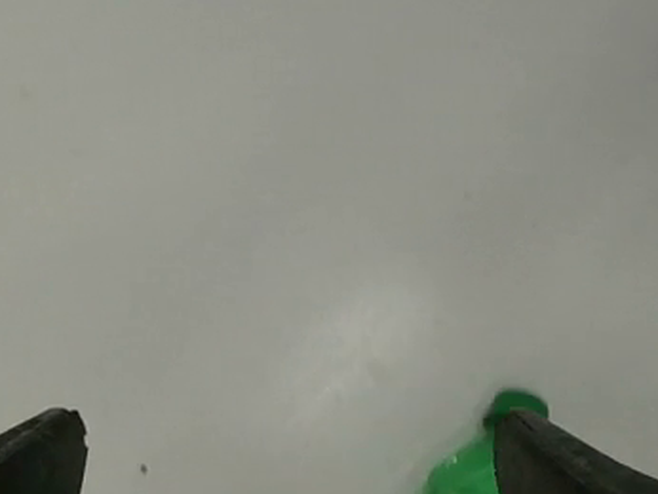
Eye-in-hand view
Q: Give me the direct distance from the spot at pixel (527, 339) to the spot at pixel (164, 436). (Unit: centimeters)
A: They're about 20.2 centimeters apart.
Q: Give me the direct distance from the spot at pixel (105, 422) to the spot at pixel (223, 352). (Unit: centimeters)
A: They're about 7.0 centimeters apart.
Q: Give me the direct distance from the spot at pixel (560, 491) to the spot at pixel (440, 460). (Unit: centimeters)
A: They're about 28.0 centimeters apart.
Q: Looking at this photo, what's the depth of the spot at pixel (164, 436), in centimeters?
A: It's about 36.6 centimeters away.
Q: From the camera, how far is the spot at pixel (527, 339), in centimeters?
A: It's roughly 40.7 centimeters from the lens.
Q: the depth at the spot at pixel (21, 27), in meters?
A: Somewhere near 0.460 meters.
